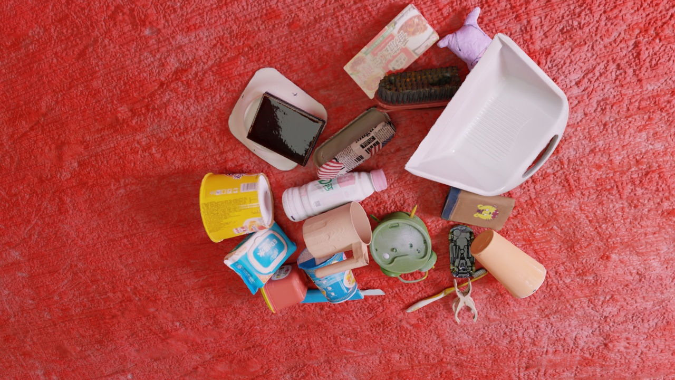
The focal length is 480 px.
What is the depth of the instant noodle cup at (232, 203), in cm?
93.6
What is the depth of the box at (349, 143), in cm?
85.8
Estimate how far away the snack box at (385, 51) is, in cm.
81.5
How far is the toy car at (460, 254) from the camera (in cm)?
92.6
